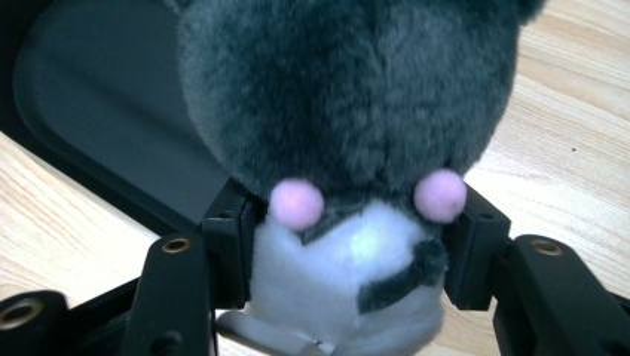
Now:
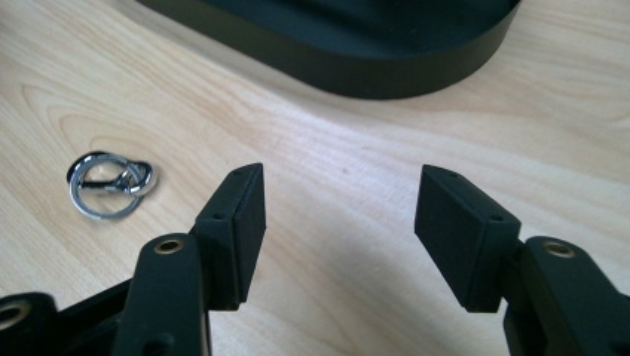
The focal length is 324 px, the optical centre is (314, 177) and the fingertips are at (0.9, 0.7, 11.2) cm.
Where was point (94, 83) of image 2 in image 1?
[18, 247]
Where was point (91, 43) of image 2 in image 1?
[7, 197]
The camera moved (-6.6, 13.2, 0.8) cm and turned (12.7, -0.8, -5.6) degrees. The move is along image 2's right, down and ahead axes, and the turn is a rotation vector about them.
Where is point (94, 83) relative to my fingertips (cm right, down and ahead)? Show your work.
In image 1: (18, 247)
Lens distortion: small
With the camera's turn undone = (18, 247) rotated by (-12.7, 0.8, 5.6) degrees = (-2, 294)
Shift in y = 294 - 83 = 211 px
Pixels from centre = 294 - 177 = 117 px
Depth = (focal length * move down - pixels from centre * move ahead) / shift = (324 * 13.2 - 117 * 0.8) / 211 = (4276.8 - 93.6) / 211 = 4183.2 / 211 = 19.8 cm
Right of the camera ≈ -13.6 cm
Down from the camera ≈ -5.8 cm
Offset = (right, down, depth) - fingertips = (-13.6, -5.8, 19.8) - (0.9, 0.7, 11.2) = (-14.5, -6.5, 8.6) cm
Between the fingers? no
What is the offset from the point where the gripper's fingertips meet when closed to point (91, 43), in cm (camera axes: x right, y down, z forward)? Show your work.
In image 1: (7, 197)
Lens distortion: small
With the camera's turn undone = (7, 197) rotated by (-12.7, 0.8, 5.6) degrees = (3, 239)
Shift in y = 239 - 43 = 196 px
Pixels from centre = 239 - 177 = 62 px
Depth = (focal length * move down - pixels from centre * move ahead) / shift = (324 * 13.2 - 62 * 0.8) / 196 = (4276.8 - 49.6) / 196 = 4227.2 / 196 = 21.6 cm
Right of the camera ≈ -15.0 cm
Down from the camera ≈ -9.1 cm
Offset = (right, down, depth) - fingertips = (-15.0, -9.1, 21.6) - (0.9, 0.7, 11.2) = (-15.9, -9.8, 10.4) cm
Between the fingers? no
